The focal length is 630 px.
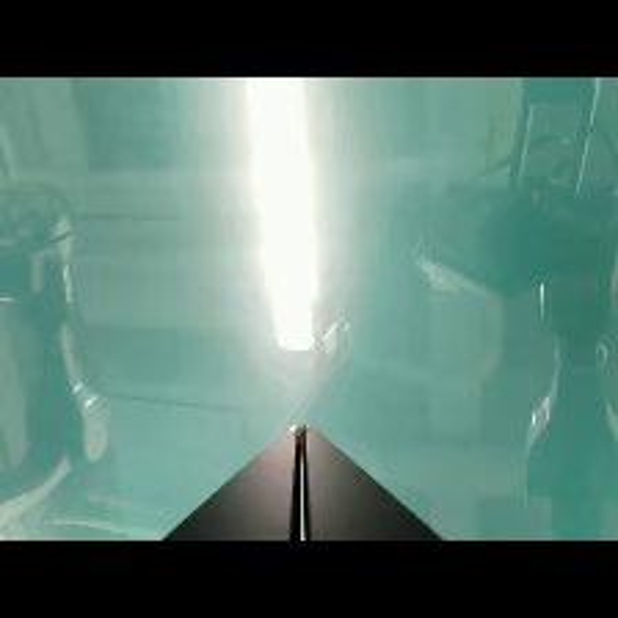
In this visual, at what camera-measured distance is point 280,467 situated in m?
0.164

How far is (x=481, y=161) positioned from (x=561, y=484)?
143 mm

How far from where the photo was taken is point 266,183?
26.3 cm

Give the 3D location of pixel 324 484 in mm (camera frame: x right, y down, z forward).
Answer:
(13, 34, 152)

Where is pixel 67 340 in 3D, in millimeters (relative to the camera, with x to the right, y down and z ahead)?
(-105, -1, 330)

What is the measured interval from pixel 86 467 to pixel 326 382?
158mm

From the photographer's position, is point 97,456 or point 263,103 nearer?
point 263,103

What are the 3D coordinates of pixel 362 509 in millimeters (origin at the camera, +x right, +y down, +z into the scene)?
(20, 36, 137)

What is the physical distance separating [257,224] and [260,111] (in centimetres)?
4.6

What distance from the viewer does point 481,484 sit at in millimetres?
286

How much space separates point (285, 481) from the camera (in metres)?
0.161

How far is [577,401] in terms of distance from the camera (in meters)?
0.258

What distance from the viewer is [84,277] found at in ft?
1.020

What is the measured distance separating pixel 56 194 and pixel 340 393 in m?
0.162

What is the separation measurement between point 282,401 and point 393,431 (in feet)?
0.175

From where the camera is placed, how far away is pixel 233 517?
0.137 metres

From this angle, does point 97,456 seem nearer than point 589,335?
No

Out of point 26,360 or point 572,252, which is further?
point 26,360

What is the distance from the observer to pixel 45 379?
1.134ft

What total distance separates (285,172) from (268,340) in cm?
7.7

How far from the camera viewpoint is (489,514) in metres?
0.291
